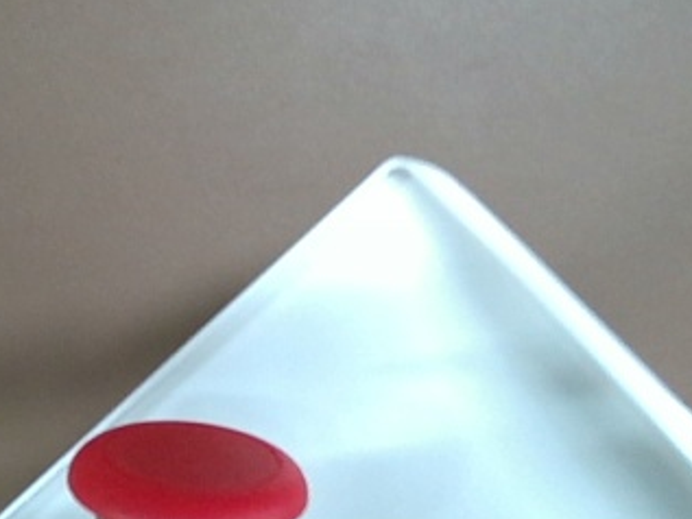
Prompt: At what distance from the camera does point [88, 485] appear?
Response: Approximately 13.0 cm.

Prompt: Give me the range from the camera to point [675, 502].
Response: Close to 32.7 cm.

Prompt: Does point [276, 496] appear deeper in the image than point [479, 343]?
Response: No

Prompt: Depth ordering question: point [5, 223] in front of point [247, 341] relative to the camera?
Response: No

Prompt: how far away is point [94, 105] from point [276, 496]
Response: Roughly 24.7 cm.

